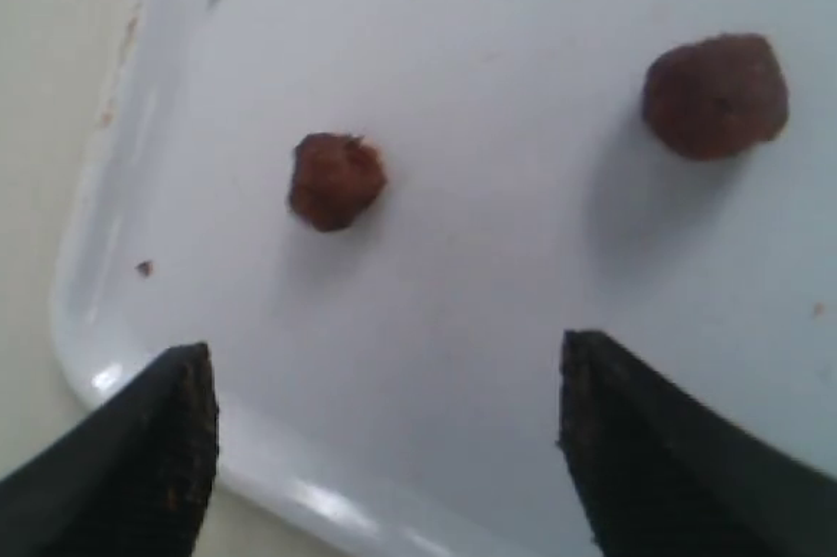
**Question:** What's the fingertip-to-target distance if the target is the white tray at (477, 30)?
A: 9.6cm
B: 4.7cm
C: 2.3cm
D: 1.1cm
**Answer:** A: 9.6cm

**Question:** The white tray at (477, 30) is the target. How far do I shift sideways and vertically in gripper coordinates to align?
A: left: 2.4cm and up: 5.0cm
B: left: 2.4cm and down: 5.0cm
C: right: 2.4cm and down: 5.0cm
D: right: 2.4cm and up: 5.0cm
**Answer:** D: right: 2.4cm and up: 5.0cm

